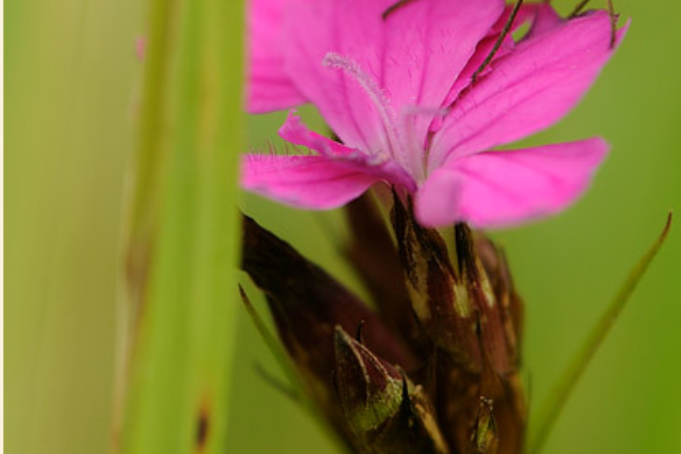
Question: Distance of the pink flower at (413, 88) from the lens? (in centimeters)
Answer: 7.3

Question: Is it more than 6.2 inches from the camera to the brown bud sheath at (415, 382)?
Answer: Nope

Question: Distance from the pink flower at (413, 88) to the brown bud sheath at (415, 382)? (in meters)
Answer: 0.011

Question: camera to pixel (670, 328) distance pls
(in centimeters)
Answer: 8.1

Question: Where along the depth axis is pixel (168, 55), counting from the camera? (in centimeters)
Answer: 5.6

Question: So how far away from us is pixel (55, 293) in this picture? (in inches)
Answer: 2.7

